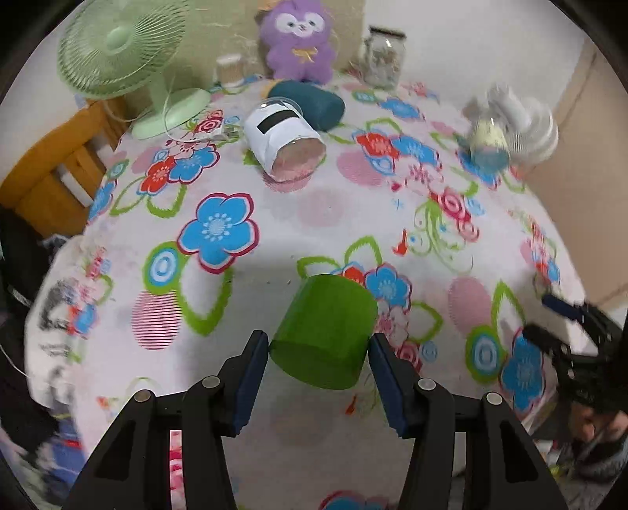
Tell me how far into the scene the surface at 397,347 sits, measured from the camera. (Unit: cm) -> 17.9 cm.
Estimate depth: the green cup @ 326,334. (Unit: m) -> 0.101 m.
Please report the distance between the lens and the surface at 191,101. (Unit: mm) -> 318 mm.
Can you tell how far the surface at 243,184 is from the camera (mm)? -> 244 mm.
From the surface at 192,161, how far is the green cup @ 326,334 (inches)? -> 11.5 in.
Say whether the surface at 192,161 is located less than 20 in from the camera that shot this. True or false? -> True.
